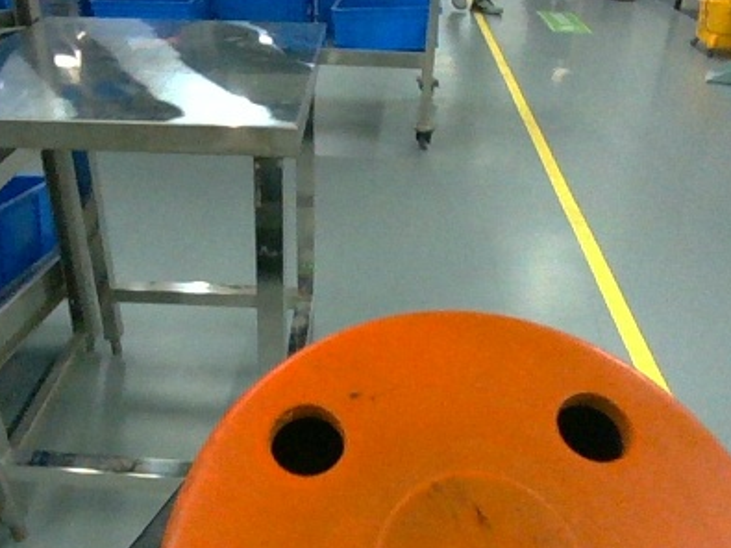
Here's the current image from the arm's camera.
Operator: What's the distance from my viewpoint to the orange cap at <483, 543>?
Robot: Approx. 7.2 centimetres.
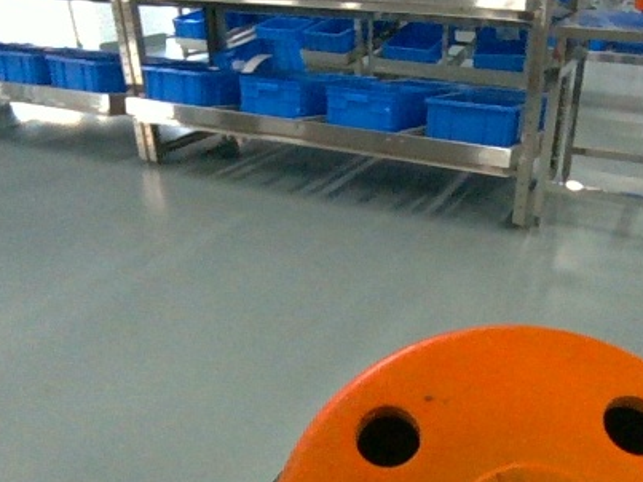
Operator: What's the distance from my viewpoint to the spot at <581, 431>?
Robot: Approx. 7.9 centimetres.
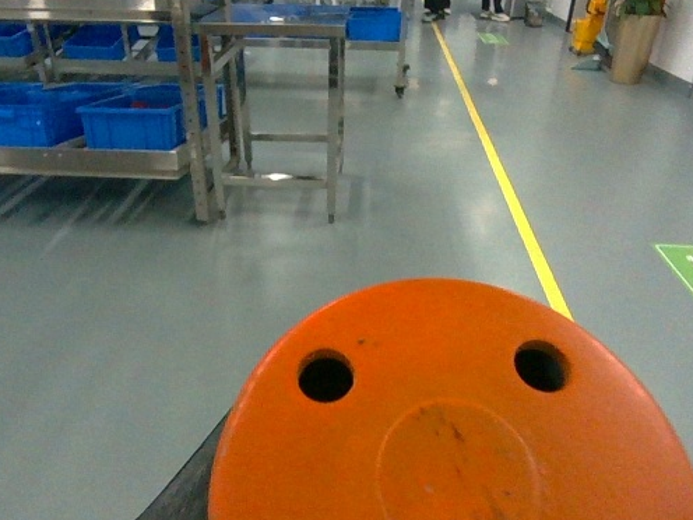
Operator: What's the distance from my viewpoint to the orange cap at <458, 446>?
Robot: Approx. 7.7 centimetres.
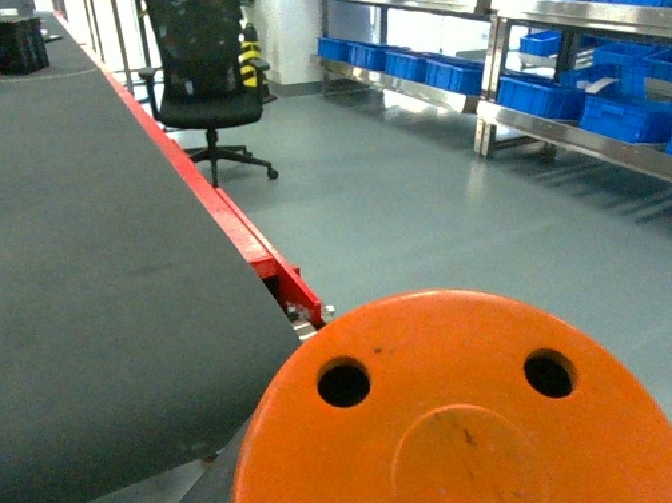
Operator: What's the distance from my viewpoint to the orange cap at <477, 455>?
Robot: Approx. 6.6 centimetres.
